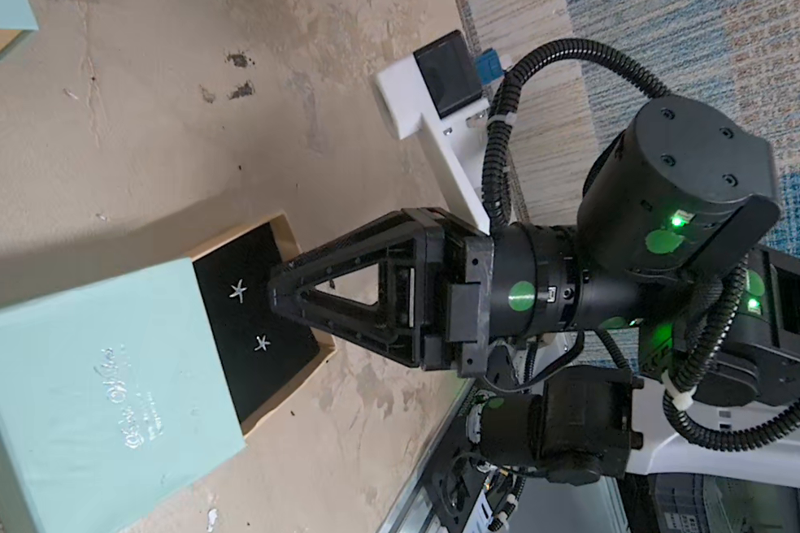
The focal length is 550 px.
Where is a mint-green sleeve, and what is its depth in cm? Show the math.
Position in the image: (98, 396)
Endpoints: (58, 292), (128, 526)
Size in the image = sqrt((128 - 58)^2 + (526 - 292)^2) = 244 px
Real size ≈ 8.8 cm
Distance from the camera = focal length * real size / size in the image = 550 * 8.8 / 244 = 19.8 cm
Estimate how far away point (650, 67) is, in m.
0.573
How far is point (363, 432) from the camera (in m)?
0.386
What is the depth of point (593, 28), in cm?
58.0
